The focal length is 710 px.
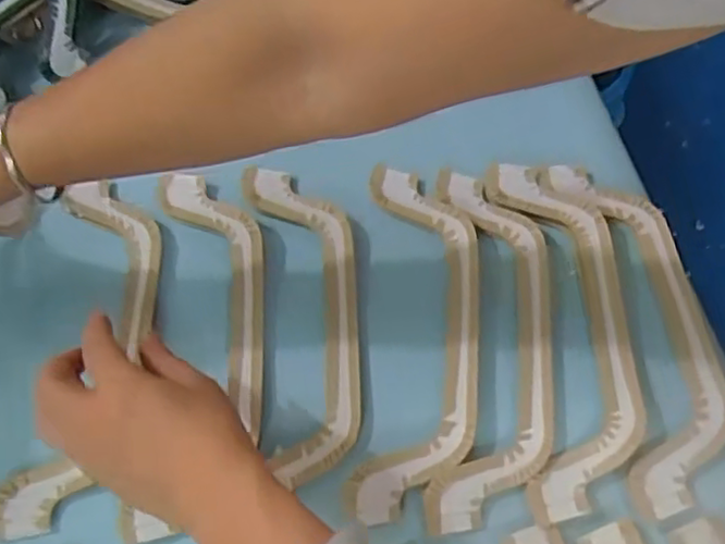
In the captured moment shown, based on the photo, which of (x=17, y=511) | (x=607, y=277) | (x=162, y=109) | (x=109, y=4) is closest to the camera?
(x=162, y=109)

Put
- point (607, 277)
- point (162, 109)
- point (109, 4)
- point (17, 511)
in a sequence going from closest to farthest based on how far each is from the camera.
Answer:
point (162, 109) < point (17, 511) < point (607, 277) < point (109, 4)

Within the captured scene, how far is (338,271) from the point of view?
52.0 centimetres

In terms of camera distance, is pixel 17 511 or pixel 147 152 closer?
pixel 147 152

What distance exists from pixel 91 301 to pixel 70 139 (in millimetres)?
198

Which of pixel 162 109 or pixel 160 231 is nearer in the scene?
pixel 162 109

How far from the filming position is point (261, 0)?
0.307 meters

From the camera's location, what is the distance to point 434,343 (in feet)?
1.663

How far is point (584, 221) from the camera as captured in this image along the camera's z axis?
535mm

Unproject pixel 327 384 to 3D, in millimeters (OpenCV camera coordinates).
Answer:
(-24, 78, 488)

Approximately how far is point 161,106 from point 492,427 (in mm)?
294

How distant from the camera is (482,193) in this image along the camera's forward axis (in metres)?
0.558

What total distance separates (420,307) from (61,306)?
0.261 metres

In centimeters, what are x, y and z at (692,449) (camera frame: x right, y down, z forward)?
(22.0, 11.8, 46.8)

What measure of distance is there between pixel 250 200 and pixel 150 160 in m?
0.169

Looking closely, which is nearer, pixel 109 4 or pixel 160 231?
pixel 160 231

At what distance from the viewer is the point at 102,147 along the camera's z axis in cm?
35.8

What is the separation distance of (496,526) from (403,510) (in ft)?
0.203

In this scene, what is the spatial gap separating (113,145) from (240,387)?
195 millimetres

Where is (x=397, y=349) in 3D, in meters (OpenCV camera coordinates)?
(0.025, 0.055, 0.499)

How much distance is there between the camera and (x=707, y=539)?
0.449 m

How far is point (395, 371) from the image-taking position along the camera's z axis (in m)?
0.492

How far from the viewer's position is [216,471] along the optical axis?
1.102 ft
